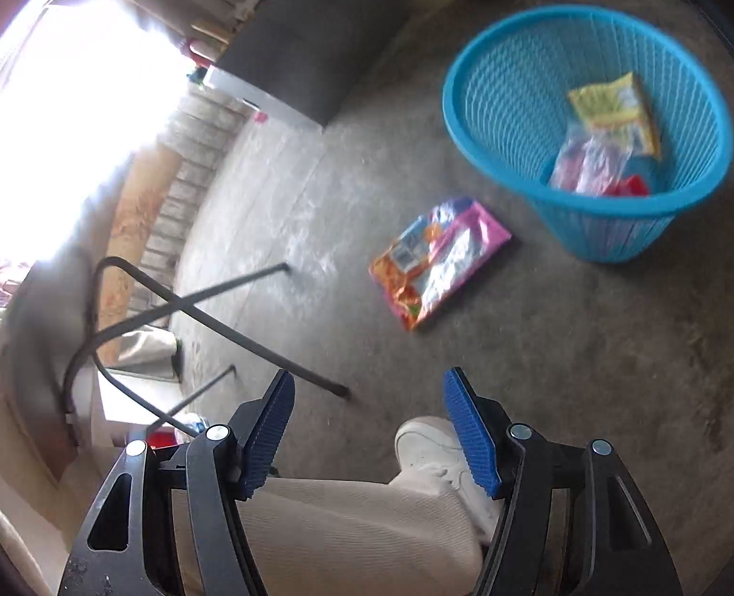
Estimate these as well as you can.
What's the length of the vector from pixel [218, 116] to the wrapper located at [438, 261]? Use a full sentence. Answer: From pixel [218, 116] to the wrapper located at [438, 261] it is 78.4 in.
From where the camera stands, is the basket located at [486, 132] or the wrapper located at [438, 261] closer? Use a full sentence. Answer: Checking the basket located at [486, 132] against the wrapper located at [438, 261], the one with less depth is the basket.
Is pixel [232, 218] or pixel [218, 116] the nearer one? Use a full sentence. Answer: Out of pixel [232, 218] and pixel [218, 116], closest to the camera is pixel [232, 218].
Assess if pixel [299, 348] is at a larger distance from the camera than pixel [420, 293]. Write 1 for yes and 0 for no. Answer: 1
